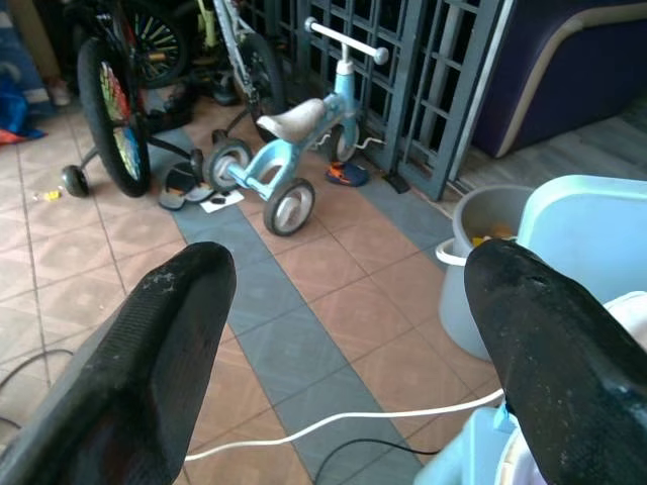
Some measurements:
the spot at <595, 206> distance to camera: 0.348 m
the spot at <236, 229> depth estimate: 1.210 m
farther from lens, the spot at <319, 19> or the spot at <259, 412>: the spot at <319, 19>
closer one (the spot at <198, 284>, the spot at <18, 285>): the spot at <198, 284>
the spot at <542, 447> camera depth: 0.072 m
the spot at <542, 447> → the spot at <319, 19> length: 1.660 m
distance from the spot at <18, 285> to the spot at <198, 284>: 1.240 m
